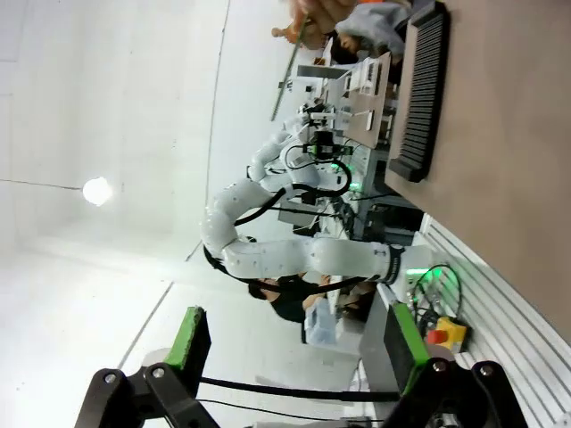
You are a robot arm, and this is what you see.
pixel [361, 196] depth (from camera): 1.97 meters
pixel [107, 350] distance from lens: 2.62 meters
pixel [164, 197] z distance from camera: 5.14 meters
